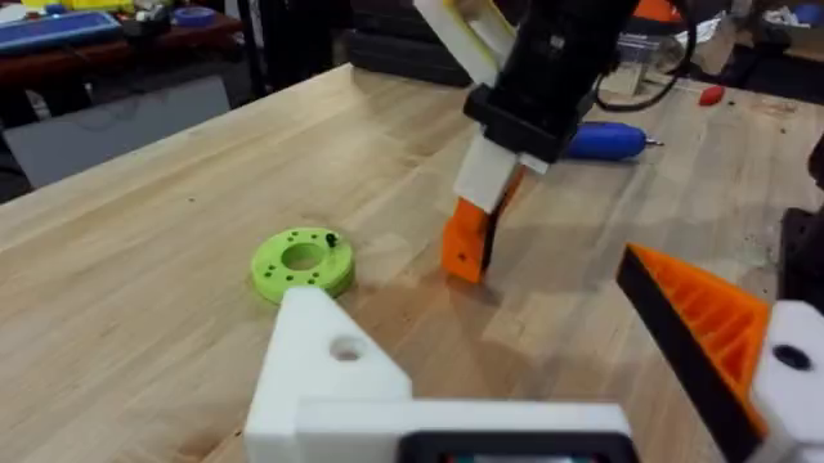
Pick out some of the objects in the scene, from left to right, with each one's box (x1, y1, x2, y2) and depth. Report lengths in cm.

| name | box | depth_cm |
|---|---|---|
| blue tray | [0, 12, 121, 55] | 118.9 |
| green plastic ring | [251, 228, 354, 302] | 43.0 |
| black case | [345, 0, 471, 87] | 80.2 |
| blue screwdriver | [566, 122, 663, 161] | 58.1 |
| small red object | [699, 86, 725, 107] | 74.9 |

